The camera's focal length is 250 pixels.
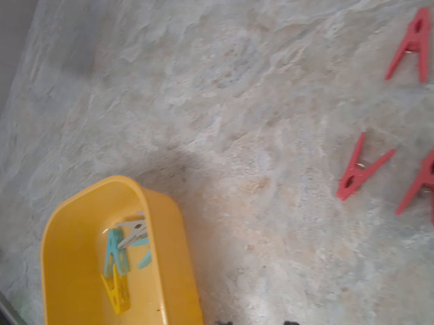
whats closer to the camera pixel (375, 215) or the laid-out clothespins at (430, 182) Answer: The laid-out clothespins at (430, 182).
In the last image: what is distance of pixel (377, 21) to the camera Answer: 8.6 inches.
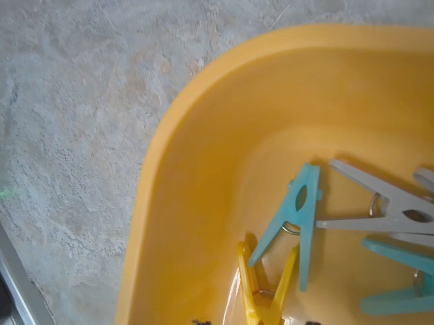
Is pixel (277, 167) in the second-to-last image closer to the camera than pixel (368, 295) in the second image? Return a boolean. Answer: False
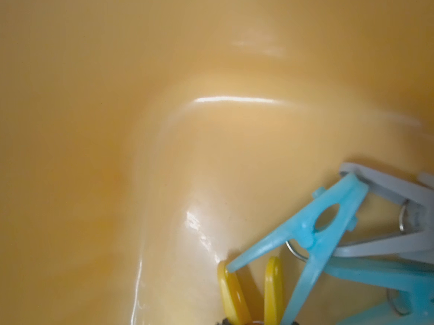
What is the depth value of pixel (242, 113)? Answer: 3.8 inches.
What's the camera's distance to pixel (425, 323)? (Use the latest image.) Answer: 2.8 inches.
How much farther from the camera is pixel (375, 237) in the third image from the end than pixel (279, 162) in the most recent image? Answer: 3.6 inches.
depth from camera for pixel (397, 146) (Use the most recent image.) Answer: 3.2 inches.
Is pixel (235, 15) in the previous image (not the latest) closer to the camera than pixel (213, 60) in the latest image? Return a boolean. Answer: False
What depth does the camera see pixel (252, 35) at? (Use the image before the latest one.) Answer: 5.7 inches.
